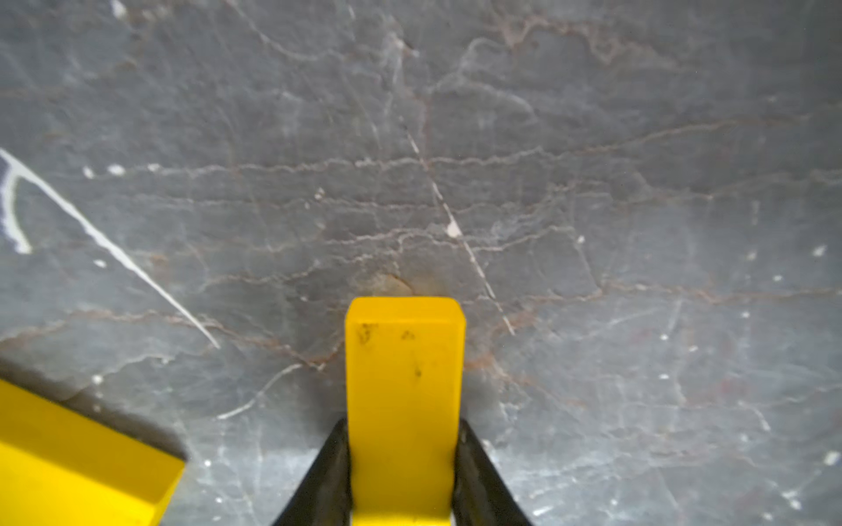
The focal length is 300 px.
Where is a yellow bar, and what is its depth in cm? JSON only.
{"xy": [404, 335], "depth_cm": 6.9}
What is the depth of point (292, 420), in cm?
9.3
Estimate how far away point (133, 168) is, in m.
0.07
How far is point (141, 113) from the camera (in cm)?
7.2
